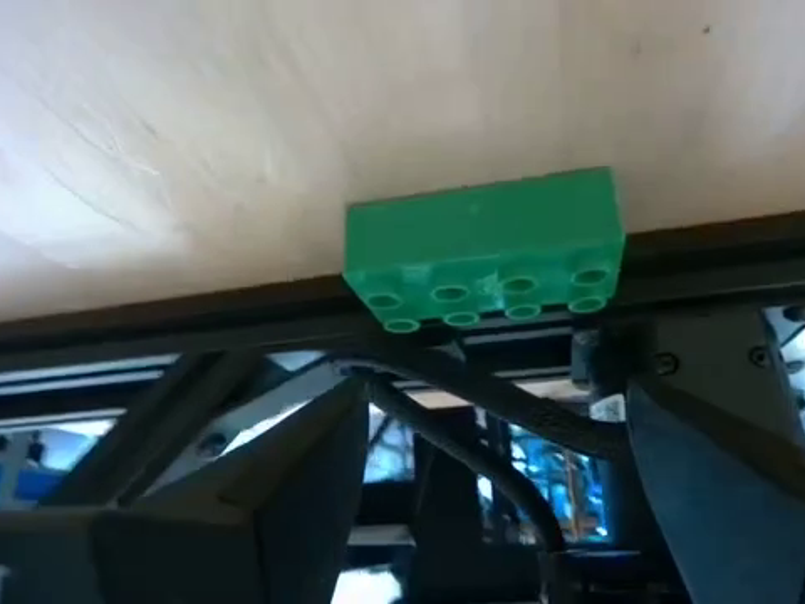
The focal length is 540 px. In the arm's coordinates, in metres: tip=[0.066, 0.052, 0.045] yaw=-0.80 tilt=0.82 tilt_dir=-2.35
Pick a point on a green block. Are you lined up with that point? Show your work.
Green block: at (502, 245)
Spot straight below the gripper: (488, 264)
Gap right in the image ≈ 0.002 m
Gap up in the image ≈ 0.004 m
Image right, in the arm's axes = (cos(yaw), sin(yaw)) = (cos(-0.80), sin(-0.80)) = (0.697, -0.717)
Image up, in the arm's axes = (-sin(yaw), cos(yaw)) = (0.717, 0.697)
Move = gap right × image right + gap up × image up = 0.002 × (0.697, -0.717) + 0.004 × (0.717, 0.697) = (0.004, 0.001) m
Goal = tip + move = (0.066, 0.052) + (0.004, 0.001) = (0.070, 0.053) m
Distance to move = √(0.004² + 0.001²) = 0.004 m
Lined up (within 0.02 m)? 0.004 < 0.02, so yes
